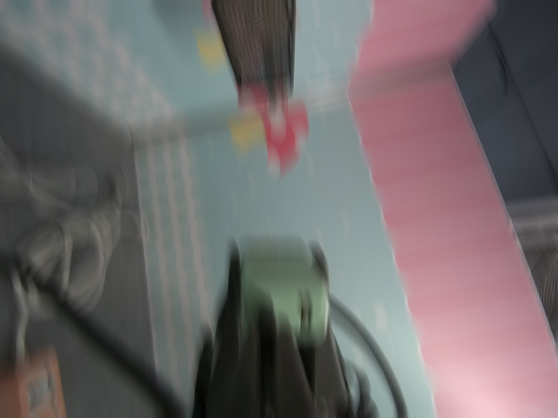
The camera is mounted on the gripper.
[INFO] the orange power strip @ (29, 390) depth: 10.3 inches
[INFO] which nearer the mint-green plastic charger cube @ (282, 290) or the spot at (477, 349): The mint-green plastic charger cube @ (282, 290)
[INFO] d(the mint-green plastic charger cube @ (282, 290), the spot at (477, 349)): 28.1 inches
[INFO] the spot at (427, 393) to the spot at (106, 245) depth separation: 6.8 inches
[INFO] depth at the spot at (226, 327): 5.7 inches
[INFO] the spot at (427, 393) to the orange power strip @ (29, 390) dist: 28.6 inches
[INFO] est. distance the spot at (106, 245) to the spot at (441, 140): 32.4 inches
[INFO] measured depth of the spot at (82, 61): 17.2 inches
